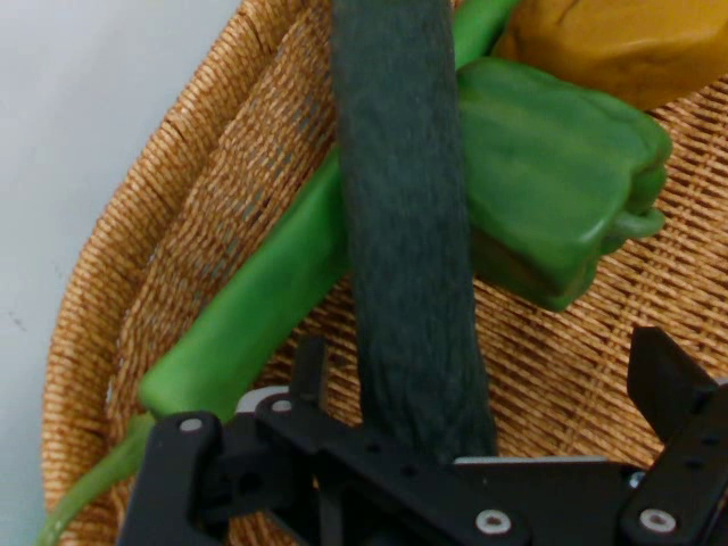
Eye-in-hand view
Prompt: Determine the distance from the spot at pixel 196,251 to the spot at pixel 17,398. Report lengths in inches.
Response: approximately 7.7 inches

Prompt: Can you see a long dark-green cucumber?
Response: yes

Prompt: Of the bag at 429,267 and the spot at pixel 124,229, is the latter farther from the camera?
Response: I can't tell, because I don't see any bag.

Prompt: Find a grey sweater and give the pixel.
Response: I can't spot any grey sweater.

Prompt: The light-green pod-shaped vegetable at 246,330 or the spot at pixel 328,327: which one is farther away from the camera?
Response: the spot at pixel 328,327

